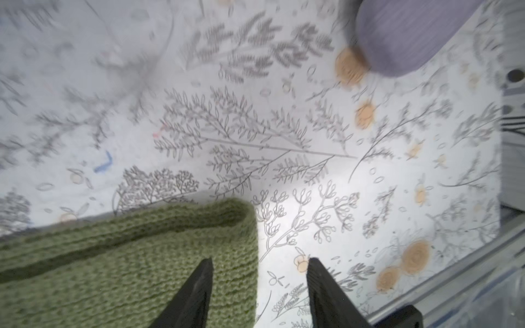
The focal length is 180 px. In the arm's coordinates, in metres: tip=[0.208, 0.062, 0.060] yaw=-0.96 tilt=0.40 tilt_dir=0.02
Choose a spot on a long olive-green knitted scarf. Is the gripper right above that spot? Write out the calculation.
Long olive-green knitted scarf: pixel (101, 274)
Where the gripper would land: (248, 231)
Error right in the picture ≈ -0.096 m
Error up in the picture ≈ -0.020 m
Picture right, in the arm's axes = (cos(yaw), sin(yaw)) = (cos(-0.96), sin(-0.96)) = (0.574, -0.819)
Picture up, in the arm's axes = (-sin(yaw), cos(yaw)) = (0.819, 0.574)
Move = error right · picture right + error up · picture up = -0.096 · (0.574, -0.819) + (-0.020) · (0.819, 0.574) = (-0.071, 0.067) m
New position = tip + move = (0.208, 0.062) + (-0.071, 0.067) = (0.137, 0.129) m
Length of the move = √((-0.071)² + 0.067²) = 0.098 m
Lined up (within 0.02 m)? 0.098 ≥ 0.02, so no
